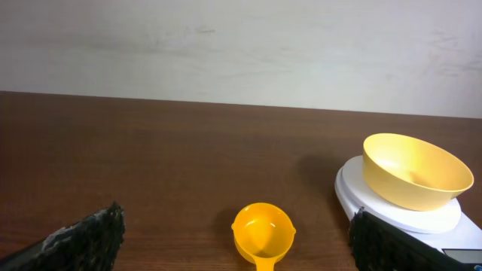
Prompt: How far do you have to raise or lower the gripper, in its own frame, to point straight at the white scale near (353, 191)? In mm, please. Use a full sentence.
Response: For the arm to point straight at the white scale near (353, 191), its up/down shift in the gripper's frame is 134 millimeters down.

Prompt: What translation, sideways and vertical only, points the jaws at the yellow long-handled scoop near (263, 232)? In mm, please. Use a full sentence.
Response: Lining the jaws up with the yellow long-handled scoop near (263, 232) requires a translation of 26 millimeters to the right and 152 millimeters down.

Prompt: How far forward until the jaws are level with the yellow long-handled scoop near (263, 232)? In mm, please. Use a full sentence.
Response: Ignoring sideways offset, the yellow long-handled scoop near (263, 232) is ahead of the fingertips along the gripper's pointing direction by 132 millimeters.

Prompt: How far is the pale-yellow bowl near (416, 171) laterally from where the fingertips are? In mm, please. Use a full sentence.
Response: For the fingers to line up with the pale-yellow bowl near (416, 171), the hand should shift 248 millimeters to the right.

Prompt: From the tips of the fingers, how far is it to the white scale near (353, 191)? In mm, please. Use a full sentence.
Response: The white scale near (353, 191) lies roughly 271 millimeters from the fingertips.

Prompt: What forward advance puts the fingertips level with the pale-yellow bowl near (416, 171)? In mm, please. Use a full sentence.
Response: Looking down the gripper's axis, the fingertips are behind the pale-yellow bowl near (416, 171) by 216 millimeters.

